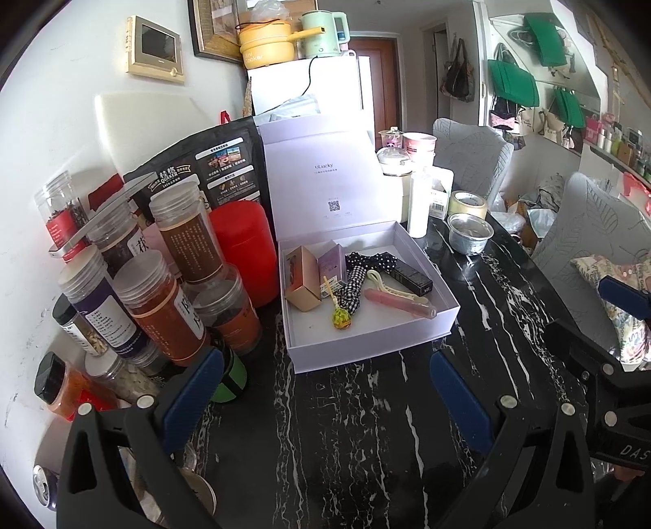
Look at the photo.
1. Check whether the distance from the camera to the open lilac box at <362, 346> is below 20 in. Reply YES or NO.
YES.
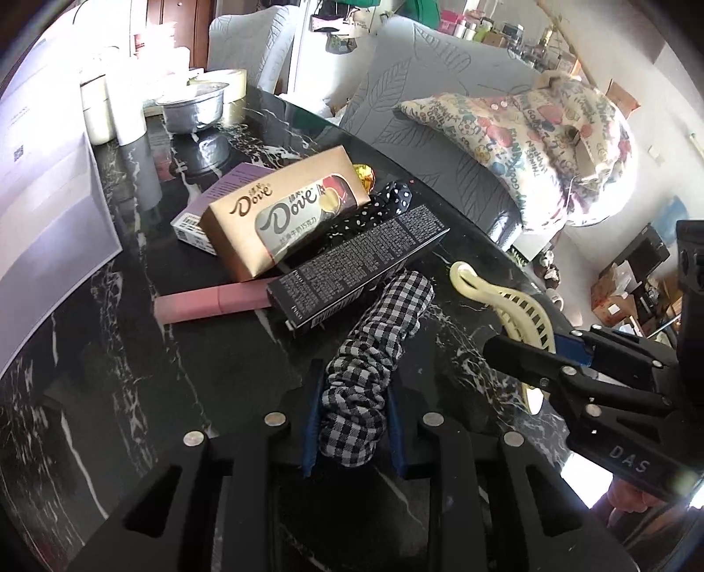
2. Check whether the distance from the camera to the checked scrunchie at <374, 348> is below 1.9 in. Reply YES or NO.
NO.
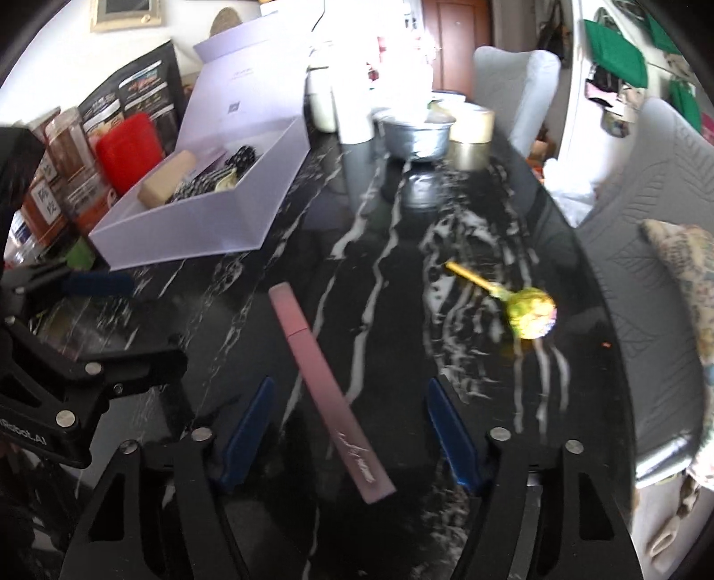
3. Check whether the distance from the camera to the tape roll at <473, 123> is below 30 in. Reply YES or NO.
YES.
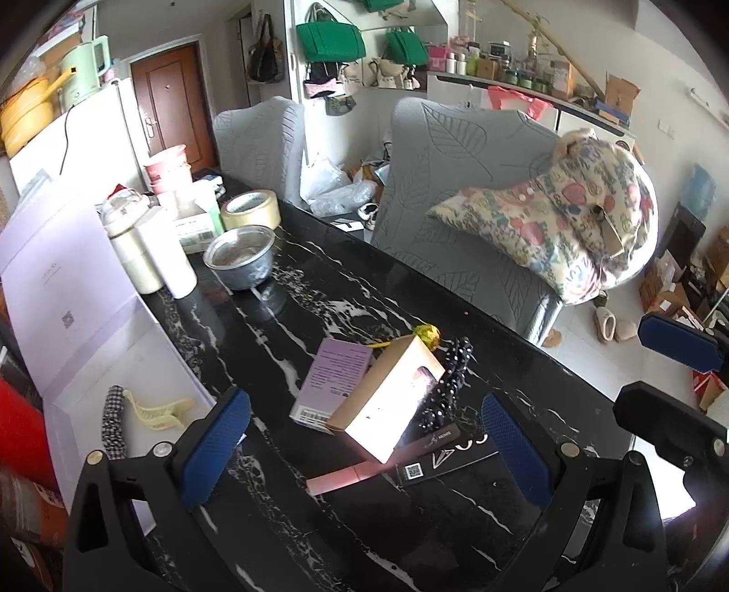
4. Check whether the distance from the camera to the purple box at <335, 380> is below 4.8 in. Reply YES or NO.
NO.
